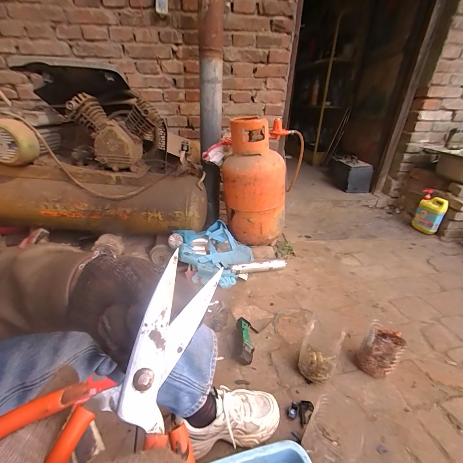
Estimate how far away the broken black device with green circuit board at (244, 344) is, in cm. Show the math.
Edge pixels: (243, 317), (243, 365)
Physical span ≈ 15.2 cm
Span in the image = 365 - 317 = 48 px
Focal length ≈ 250 px
Distance = focal length * physical span / span in the image = 250 * 15.2 / 48 = 79.2 cm
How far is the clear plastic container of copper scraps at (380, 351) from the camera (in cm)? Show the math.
Edge pixels: (397, 331), (369, 376)
Physical span ≈ 15.1 cm
Span in the image = sqrt((397 - 369)^2 + (376 - 331)^2) = 53 px
Distance = focal length * physical span / span in the image = 250 * 15.1 / 53 = 71.2 cm
